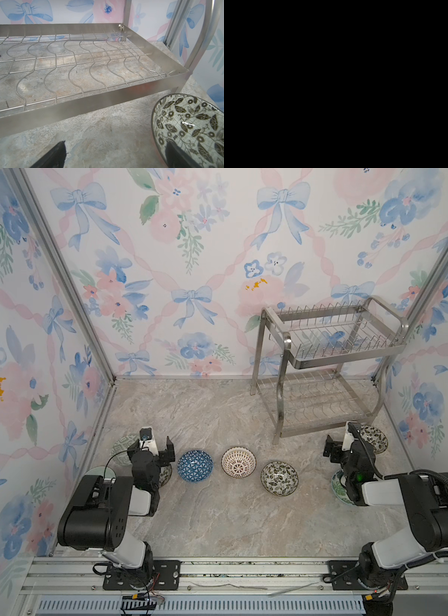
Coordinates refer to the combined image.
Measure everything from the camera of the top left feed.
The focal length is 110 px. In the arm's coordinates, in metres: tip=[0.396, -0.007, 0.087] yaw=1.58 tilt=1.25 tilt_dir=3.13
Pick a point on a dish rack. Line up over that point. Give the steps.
Dish rack: pixel (87, 105)
Going straight down, the gripper lands at: (111, 166)
Gap right in the image ≈ -0.036 m
Gap up in the image ≈ 0.051 m
Image right, in the arm's axes = (cos(yaw), sin(yaw)) = (cos(1.58), sin(1.58)) = (-0.009, 1.000)
Image up, in the arm's axes = (-sin(yaw), cos(yaw)) = (-1.000, -0.009)
Move = gap right * image right + gap up * image up = -0.036 * (-0.009, 1.000) + 0.051 * (-1.000, -0.009) = (-0.051, -0.036) m
Target = tip + move = (0.396, -0.007) + (-0.051, -0.036) = (0.345, -0.043) m
Length of the move = sqrt((-0.051)^2 + (-0.036)^2) = 0.062 m
Lined up to begin with (within 0.02 m)? 0.062 >= 0.02, so no
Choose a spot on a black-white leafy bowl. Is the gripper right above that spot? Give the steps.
Black-white leafy bowl: pixel (202, 131)
Going straight down, the gripper lands at: (111, 166)
Gap right in the image ≈ 0.141 m
Gap up in the image ≈ 0.039 m
Image right, in the arm's axes = (cos(yaw), sin(yaw)) = (cos(1.58), sin(1.58)) = (-0.009, 1.000)
Image up, in the arm's axes = (-sin(yaw), cos(yaw)) = (-1.000, -0.009)
Move = gap right * image right + gap up * image up = 0.141 * (-0.009, 1.000) + 0.039 * (-1.000, -0.009) = (-0.040, 0.141) m
Target = tip + move = (0.396, -0.007) + (-0.040, 0.141) = (0.356, 0.134) m
Length of the move = sqrt((-0.040)^2 + 0.141^2) = 0.147 m
Lined up (within 0.02 m)? 0.147 >= 0.02, so no
